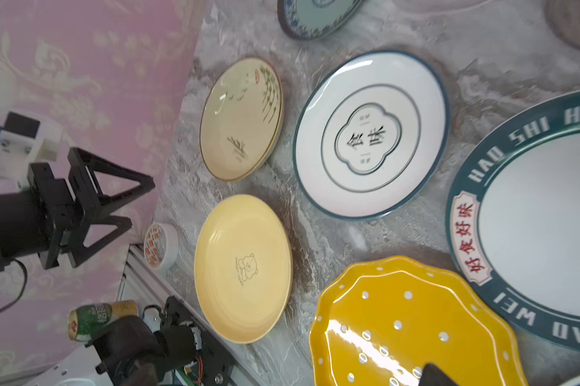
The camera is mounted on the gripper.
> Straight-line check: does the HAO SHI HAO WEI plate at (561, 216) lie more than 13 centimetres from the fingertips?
Yes
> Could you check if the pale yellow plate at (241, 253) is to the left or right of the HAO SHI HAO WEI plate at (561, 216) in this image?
left
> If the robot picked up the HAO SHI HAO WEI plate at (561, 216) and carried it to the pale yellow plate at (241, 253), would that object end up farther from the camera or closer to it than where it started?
farther
